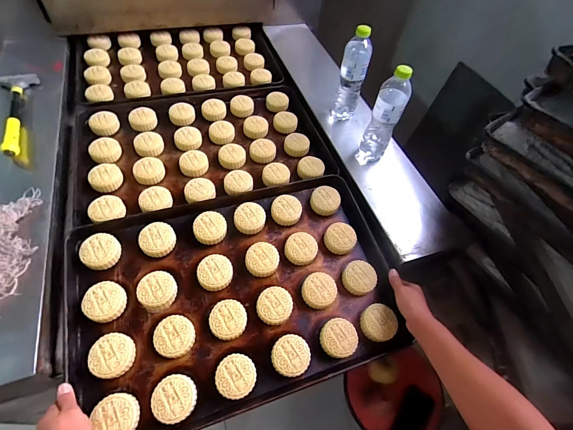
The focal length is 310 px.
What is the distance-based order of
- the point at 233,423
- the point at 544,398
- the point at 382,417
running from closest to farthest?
1. the point at 544,398
2. the point at 382,417
3. the point at 233,423

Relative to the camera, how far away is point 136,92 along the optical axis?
0.88 metres

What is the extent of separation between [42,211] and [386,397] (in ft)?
3.15

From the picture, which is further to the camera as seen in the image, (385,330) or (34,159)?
(34,159)

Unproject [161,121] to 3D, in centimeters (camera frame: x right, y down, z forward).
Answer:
(-33.8, -25.2, 83.3)

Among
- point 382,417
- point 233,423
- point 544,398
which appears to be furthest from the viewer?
point 233,423

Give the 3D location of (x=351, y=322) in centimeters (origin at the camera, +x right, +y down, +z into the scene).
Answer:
(12.5, 20.7, 59.6)

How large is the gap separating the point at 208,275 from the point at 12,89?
728mm

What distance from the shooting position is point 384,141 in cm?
73.9

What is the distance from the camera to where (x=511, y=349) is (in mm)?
729

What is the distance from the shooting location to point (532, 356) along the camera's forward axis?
70.3cm

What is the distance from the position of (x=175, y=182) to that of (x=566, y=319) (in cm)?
84.9

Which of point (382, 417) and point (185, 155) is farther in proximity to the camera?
point (382, 417)

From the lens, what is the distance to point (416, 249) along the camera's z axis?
645 millimetres

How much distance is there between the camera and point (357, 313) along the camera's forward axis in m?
0.61

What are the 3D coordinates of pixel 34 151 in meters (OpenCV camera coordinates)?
(-0.585, -0.148, 0.716)

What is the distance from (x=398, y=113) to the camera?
65.6 centimetres

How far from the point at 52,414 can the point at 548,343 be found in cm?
92.4

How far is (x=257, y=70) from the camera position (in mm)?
955

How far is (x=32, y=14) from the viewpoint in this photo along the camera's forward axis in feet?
3.22

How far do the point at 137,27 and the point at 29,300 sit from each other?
2.955 ft

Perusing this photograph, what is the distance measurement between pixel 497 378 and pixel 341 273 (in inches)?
12.00
